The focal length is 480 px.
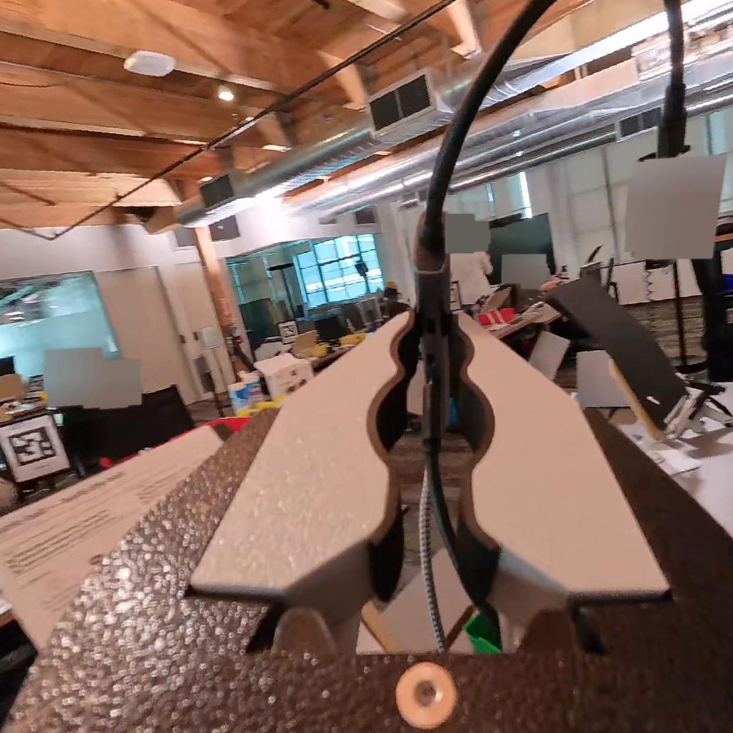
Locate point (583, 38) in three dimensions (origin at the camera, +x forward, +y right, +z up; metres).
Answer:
(3.074, 1.509, 2.240)

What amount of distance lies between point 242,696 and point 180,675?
0.034 feet

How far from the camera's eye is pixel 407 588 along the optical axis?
997 mm

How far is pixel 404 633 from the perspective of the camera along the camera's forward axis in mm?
876

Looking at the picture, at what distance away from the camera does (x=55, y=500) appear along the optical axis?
0.588 m

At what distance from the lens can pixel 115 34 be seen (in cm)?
316.6

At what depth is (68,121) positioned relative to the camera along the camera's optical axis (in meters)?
4.132

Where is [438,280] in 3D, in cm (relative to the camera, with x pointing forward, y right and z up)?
(12.4, 2.1, 2.3)

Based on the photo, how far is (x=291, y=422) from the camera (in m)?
0.096

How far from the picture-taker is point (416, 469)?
11.264ft

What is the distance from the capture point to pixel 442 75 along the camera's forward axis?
3770 mm

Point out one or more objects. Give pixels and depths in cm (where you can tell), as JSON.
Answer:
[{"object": "dark plug", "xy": [672, 126], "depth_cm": 17.2}, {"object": "slim dark hub", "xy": [429, 286], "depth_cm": 12.6}, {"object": "black cable", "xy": [488, 74]}, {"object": "braided grey cable", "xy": [426, 538]}]
